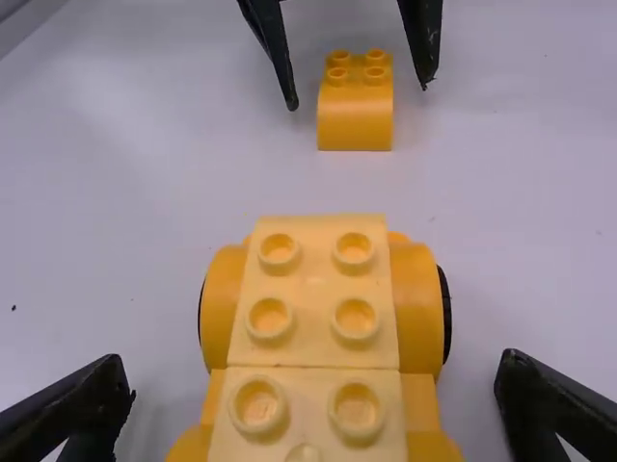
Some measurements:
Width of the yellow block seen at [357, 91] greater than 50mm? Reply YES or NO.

NO

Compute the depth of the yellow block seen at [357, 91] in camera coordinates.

159mm

